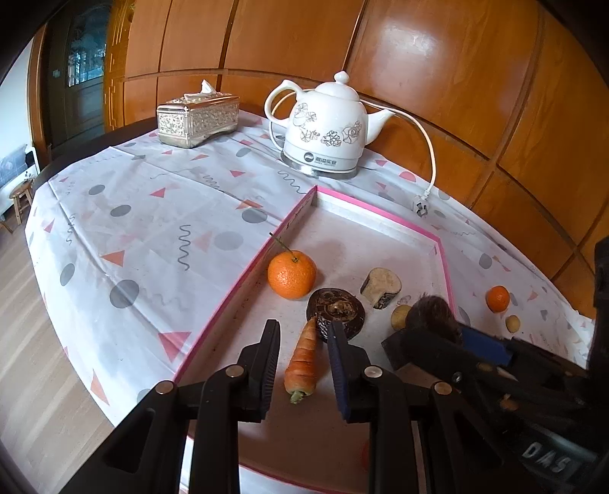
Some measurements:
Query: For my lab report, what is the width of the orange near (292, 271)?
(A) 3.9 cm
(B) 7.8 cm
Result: (A) 3.9 cm
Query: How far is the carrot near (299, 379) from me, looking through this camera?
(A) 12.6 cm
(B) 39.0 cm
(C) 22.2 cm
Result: (A) 12.6 cm
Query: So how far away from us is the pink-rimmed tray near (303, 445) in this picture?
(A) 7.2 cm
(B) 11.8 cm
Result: (B) 11.8 cm
